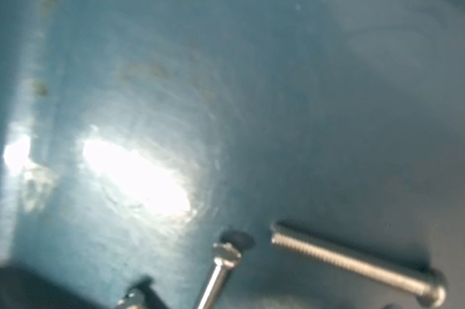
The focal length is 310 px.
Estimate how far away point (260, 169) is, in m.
0.07
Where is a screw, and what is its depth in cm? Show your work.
Position in the image: (426, 286)
Edge pixels: (271, 241), (446, 294)
Size in the image = √((446 − 271)² + (294 − 241)²) = 183 px
Physical size ≈ 4.9 cm
Depth = focal length × physical size / size in the image = 310 × 4.9 / 183 = 8.3 cm
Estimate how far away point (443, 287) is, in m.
0.08
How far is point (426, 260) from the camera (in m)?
0.08
